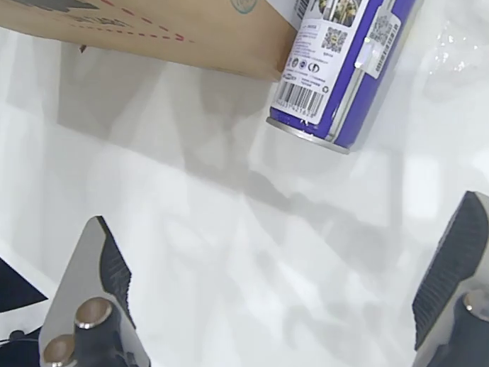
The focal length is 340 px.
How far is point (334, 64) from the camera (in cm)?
14.6
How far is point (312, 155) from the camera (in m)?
0.198
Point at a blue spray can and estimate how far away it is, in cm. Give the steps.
Position in the image: (358, 32)
Opposite edges: (308, 7), (400, 43)
Apparent span = sqrt((400 - 308)**2 + (43 - 7)**2) = 99 px
True span ~ 4.5 cm
Depth = focal length * true span / apparent span = 340 * 4.5 / 99 = 15.5 cm
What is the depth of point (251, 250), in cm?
22.0
